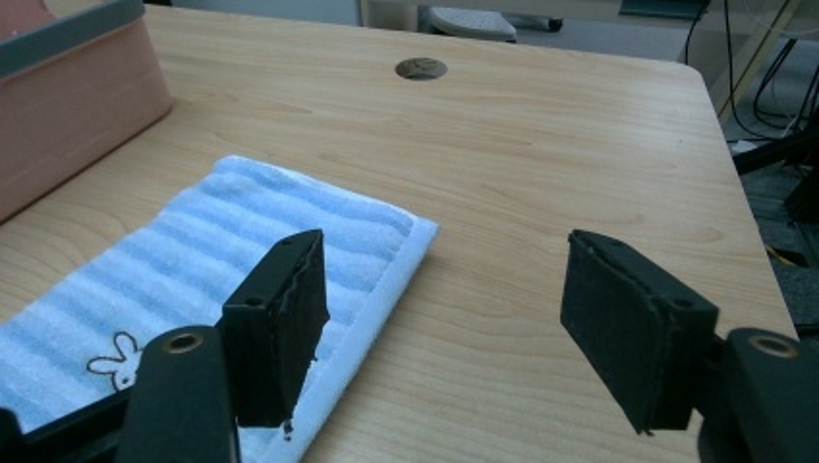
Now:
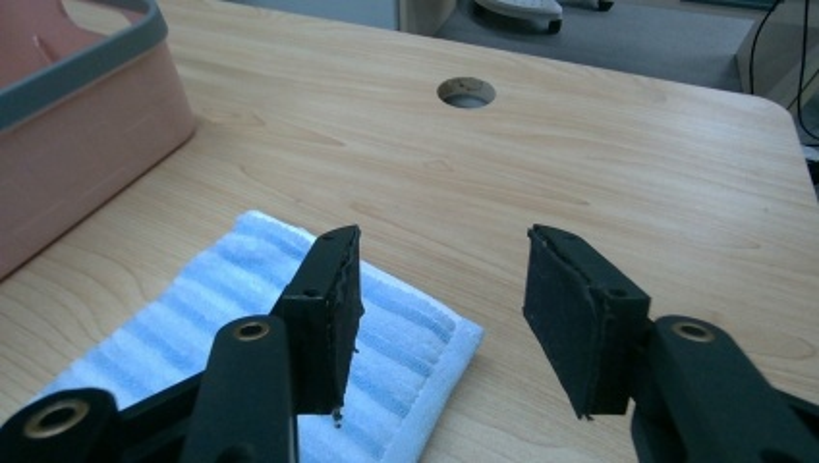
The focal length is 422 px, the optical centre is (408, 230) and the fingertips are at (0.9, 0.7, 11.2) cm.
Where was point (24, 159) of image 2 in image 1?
[15, 110]
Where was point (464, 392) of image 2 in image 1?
[425, 284]
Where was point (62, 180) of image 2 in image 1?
[50, 137]
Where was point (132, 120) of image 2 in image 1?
[114, 88]
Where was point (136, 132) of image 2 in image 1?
[117, 100]
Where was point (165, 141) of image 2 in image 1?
[144, 112]
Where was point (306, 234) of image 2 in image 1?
[279, 168]
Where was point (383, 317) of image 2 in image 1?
[350, 224]
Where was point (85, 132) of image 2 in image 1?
[71, 93]
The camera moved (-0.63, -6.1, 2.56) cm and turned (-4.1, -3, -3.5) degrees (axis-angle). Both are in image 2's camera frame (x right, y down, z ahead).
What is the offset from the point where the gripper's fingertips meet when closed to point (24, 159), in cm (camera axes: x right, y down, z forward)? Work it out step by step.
In image 1: (15, 110)
Lens distortion: small
Without the rotation = (15, 110) rotated by (4.1, 3, 3.5) degrees = (54, 60)
Parallax in y = 60 - 159 = -99 px
Pixels from centre = 60 - 230 = -170 px
Depth = (focal length * move down - pixels from centre * move ahead) / parallax = (422 * (-6.1) - (-170) * 2.56) / (-99) = (-2574.2 - (-435.2)) / (-99) = -2139 / (-99) = 21.6 cm
Right of the camera ~ -19.9 cm
Down from the camera ~ -3.7 cm
Offset = (right, down, depth) - fingertips = (-19.9, -3.7, 21.6) - (0.9, 0.7, 11.2) = (-20.8, -4.4, 10.4) cm
If I closed now, would that point be between the fingertips? no
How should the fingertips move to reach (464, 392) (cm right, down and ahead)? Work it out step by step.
In image 1: (425, 284)
Lens distortion: small
Without the rotation = (425, 284) rotated by (4.1, 3, 3.5) degrees = (445, 255)
Parallax in y = 255 - 392 = -137 px
Pixels from centre = 255 - 230 = 25 px
Depth = (focal length * move down - pixels from centre * move ahead) / parallax = (422 * (-6.1) - 25 * 2.56) / (-137) = (-2574.2 - 64) / (-137) = -2638.2 / (-137) = 19.3 cm
Right of the camera = (x - centre x) * depth / focal length = (464 - 408) * 19.3 / 422 = 2.6 cm
Down from the camera = (y - centre y) * depth / focal length = (392 - 230) * 19.3 / 422 = 7.4 cm
Offset = (right, down, depth) - fingertips = (2.6, 7.4, 19.3) - (0.9, 0.7, 11.2) = (1.7, 6.7, 8.1) cm
If I closed now, would that point be between the fingertips? no
